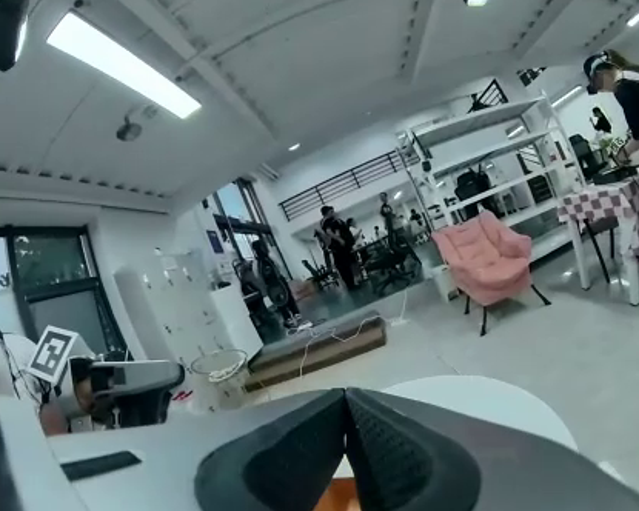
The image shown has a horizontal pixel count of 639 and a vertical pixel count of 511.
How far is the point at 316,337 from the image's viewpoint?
291.2 cm

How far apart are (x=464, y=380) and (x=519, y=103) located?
3.343 m

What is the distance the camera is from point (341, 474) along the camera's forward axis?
0.328 metres

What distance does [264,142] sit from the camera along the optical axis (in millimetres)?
3116

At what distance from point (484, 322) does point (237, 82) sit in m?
3.134

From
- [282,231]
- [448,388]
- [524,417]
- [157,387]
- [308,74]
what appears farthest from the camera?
[282,231]

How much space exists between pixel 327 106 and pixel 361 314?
9.387 ft

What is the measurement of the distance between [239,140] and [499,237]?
330.3 cm

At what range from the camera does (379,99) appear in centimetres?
283.7

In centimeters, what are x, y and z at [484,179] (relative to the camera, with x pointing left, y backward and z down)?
(-258.6, -311.8, -127.4)

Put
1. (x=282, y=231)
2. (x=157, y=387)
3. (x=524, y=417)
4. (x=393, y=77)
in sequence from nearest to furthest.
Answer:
(x=157, y=387) → (x=524, y=417) → (x=393, y=77) → (x=282, y=231)

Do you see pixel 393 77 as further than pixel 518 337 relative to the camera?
Yes

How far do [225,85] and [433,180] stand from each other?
2136mm

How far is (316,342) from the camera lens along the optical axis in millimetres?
2829

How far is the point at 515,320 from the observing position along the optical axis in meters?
1.455

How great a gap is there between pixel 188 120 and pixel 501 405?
3134 mm

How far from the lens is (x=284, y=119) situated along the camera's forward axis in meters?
2.943

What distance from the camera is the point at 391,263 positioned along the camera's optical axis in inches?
125.53

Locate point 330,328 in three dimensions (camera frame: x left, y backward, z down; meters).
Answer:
(-0.134, -2.981, 0.969)

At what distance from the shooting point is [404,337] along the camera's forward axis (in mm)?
2213

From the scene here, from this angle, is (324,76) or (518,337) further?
(324,76)

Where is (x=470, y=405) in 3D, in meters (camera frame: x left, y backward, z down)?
(-0.296, -0.350, 0.298)

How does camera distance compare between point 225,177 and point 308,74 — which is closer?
point 308,74
